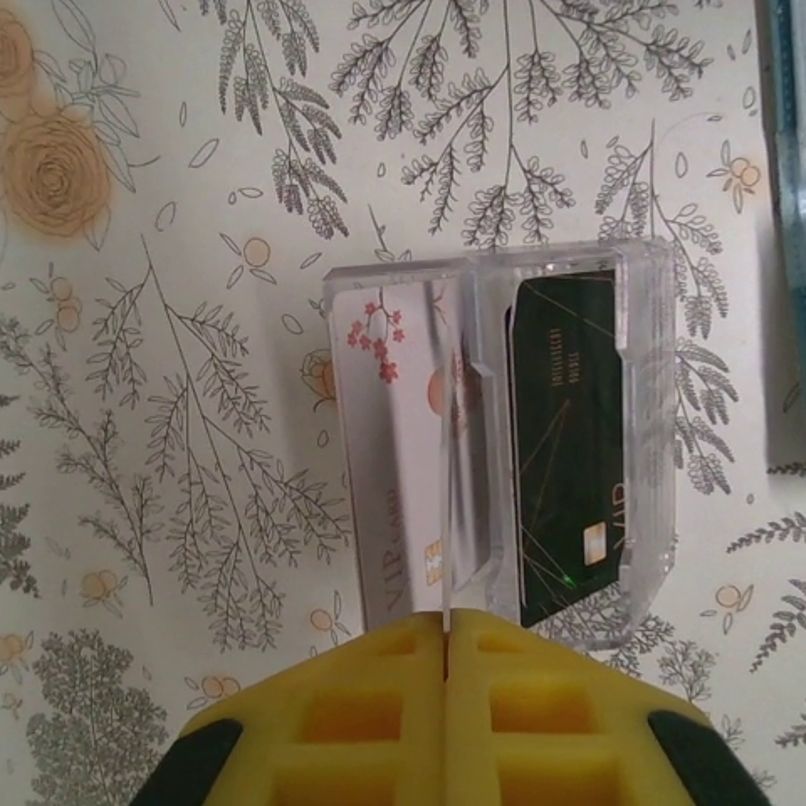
The true length of the dark credit card, not its pixel size, is 90 millimeters.
The distance between the lens and the dark credit card is 167 millimeters.
